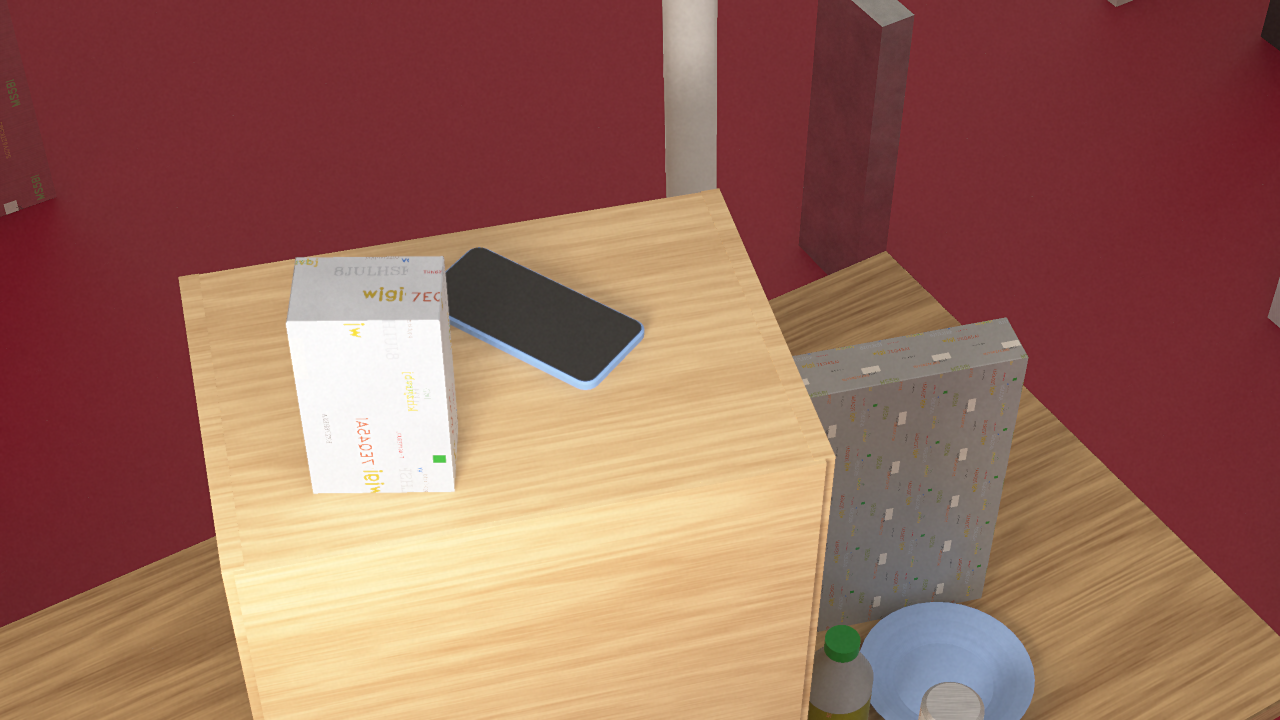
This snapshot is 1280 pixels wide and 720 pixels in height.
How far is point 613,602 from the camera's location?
1.467m

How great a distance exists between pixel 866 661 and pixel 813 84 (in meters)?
1.761

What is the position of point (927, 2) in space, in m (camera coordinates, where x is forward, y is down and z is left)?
(4.164, -0.717, -0.577)

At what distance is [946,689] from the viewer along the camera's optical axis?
1.745 metres

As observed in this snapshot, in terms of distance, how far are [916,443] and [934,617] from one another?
23.2 cm

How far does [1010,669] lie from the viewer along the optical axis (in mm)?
1909

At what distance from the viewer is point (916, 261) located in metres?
3.622

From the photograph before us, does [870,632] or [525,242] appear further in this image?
[870,632]

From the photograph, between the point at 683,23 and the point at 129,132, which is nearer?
the point at 683,23

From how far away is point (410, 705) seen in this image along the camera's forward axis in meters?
1.491

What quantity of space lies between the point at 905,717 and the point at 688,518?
21.22 inches

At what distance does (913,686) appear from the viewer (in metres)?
1.905

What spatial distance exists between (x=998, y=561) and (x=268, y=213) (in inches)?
79.49

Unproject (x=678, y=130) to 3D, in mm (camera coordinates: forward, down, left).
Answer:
(1902, -210, -35)

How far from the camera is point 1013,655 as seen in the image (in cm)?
191.5

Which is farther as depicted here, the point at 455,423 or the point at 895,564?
the point at 895,564

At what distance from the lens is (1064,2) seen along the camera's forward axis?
4.166 meters
